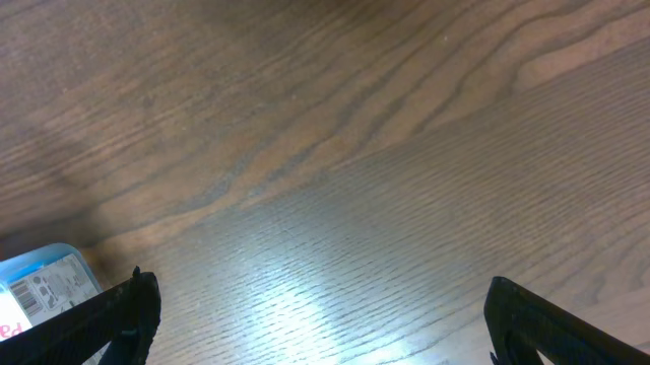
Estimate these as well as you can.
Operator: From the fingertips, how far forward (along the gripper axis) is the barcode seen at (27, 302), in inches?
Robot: approximately 3.3in
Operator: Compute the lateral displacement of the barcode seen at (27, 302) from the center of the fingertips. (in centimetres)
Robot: left: 18.7cm
